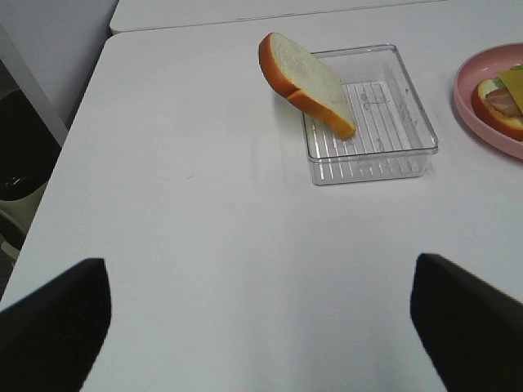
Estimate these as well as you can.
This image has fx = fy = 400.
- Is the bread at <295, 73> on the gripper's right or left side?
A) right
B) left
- A)
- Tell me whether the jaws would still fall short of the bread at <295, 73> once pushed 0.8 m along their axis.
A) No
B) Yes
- A)
